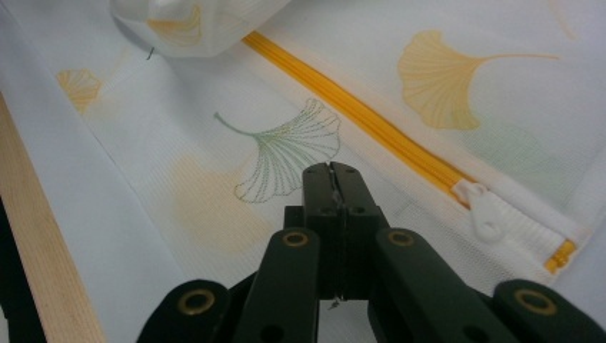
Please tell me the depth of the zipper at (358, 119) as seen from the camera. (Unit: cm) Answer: 13.0 cm.
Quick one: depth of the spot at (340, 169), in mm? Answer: 92 mm.
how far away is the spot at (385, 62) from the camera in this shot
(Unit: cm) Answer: 14.1 cm.
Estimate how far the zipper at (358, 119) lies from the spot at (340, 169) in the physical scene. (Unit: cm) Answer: 4.5 cm.
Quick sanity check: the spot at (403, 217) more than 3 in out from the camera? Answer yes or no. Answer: Yes.
